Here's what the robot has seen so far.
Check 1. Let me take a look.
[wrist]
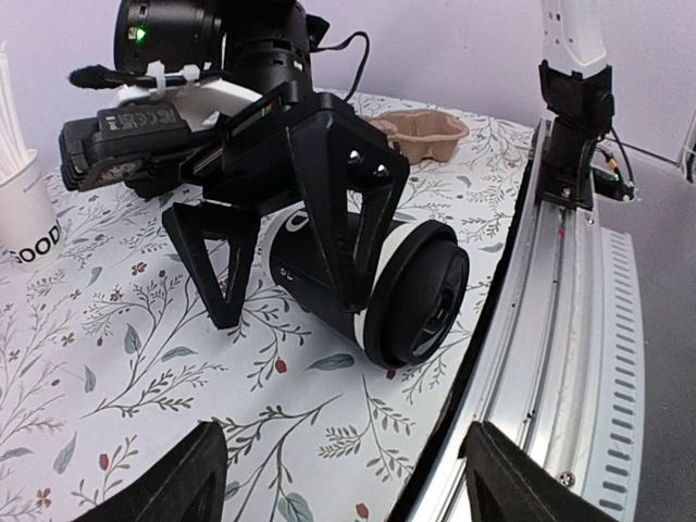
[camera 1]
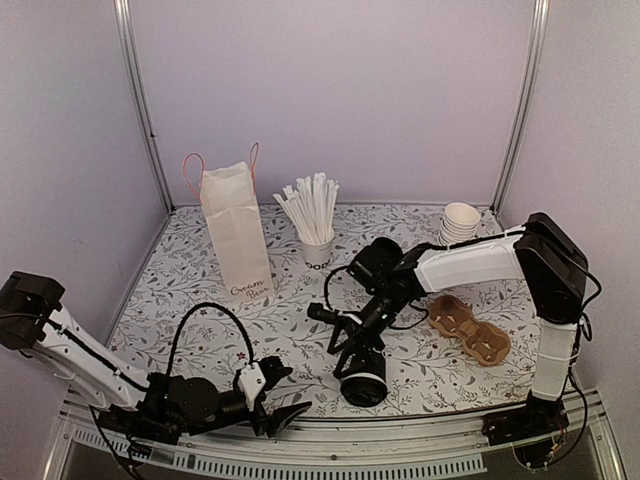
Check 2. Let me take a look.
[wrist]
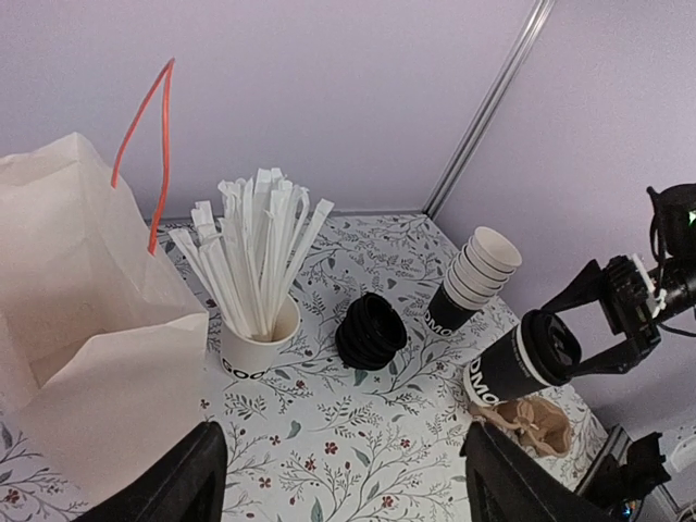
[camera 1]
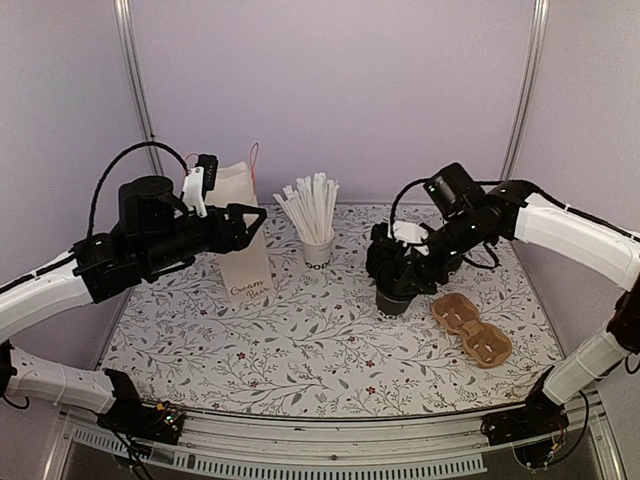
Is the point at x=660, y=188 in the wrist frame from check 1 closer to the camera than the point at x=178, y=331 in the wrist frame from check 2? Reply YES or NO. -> NO
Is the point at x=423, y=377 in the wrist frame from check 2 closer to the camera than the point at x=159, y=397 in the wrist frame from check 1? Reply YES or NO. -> NO
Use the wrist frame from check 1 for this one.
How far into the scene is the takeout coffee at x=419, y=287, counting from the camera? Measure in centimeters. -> 18.0
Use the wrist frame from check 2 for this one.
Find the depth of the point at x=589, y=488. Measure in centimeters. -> 45.6
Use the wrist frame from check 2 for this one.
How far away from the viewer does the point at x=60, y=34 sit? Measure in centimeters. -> 30.9
